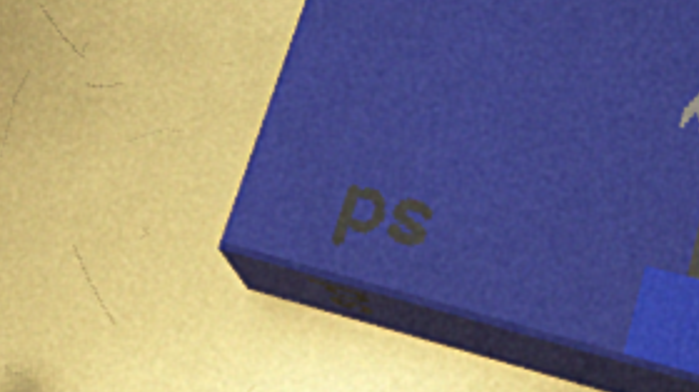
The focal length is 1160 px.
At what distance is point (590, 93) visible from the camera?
0.144 m

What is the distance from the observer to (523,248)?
0.139m

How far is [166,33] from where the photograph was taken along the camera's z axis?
17.8cm

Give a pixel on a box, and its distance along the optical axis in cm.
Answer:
(532,161), 14.2 cm

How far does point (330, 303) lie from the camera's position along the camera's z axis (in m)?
0.154

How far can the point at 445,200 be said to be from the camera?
5.58 inches

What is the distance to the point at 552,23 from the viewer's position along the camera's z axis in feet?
0.486

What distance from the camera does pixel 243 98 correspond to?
17.3 cm
